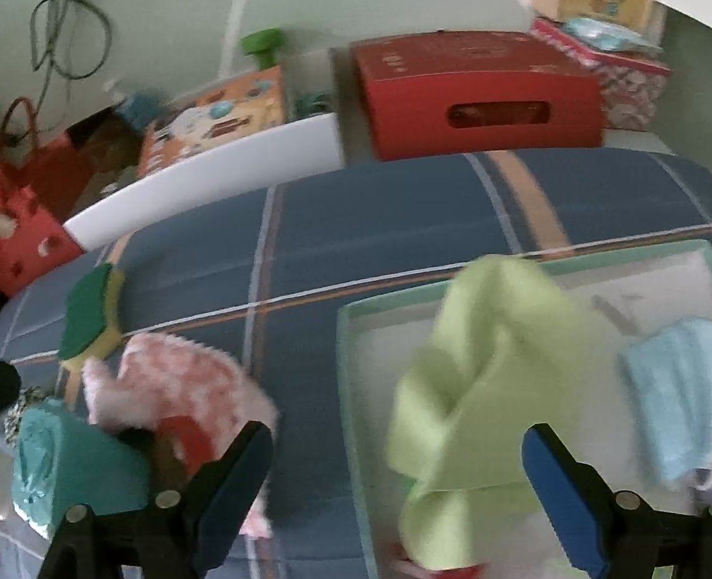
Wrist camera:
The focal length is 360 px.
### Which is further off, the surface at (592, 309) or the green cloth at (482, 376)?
The surface at (592, 309).

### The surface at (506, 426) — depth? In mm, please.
144mm.

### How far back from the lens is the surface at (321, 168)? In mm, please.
387mm.

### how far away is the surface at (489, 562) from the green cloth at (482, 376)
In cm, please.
9.9cm.

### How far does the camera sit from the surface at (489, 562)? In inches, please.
5.2in.

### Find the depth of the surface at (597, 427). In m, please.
0.158m.

